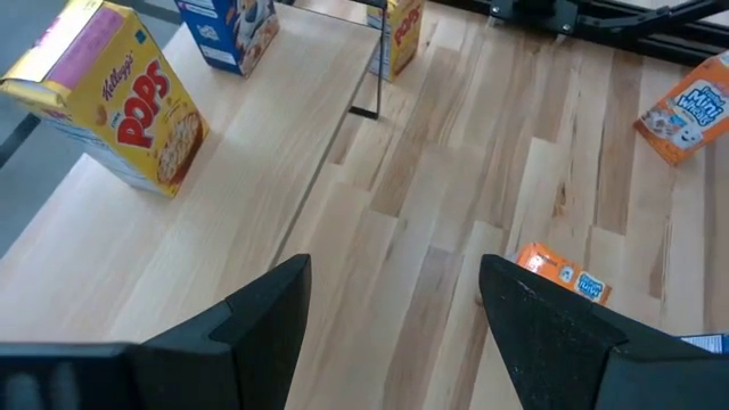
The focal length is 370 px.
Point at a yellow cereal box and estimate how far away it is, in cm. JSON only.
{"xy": [95, 81], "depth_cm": 20.5}
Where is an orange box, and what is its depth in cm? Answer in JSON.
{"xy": [538, 257], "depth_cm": 30.7}
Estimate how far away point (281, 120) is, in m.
0.331
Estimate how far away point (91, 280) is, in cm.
27.4
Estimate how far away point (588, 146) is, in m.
0.492
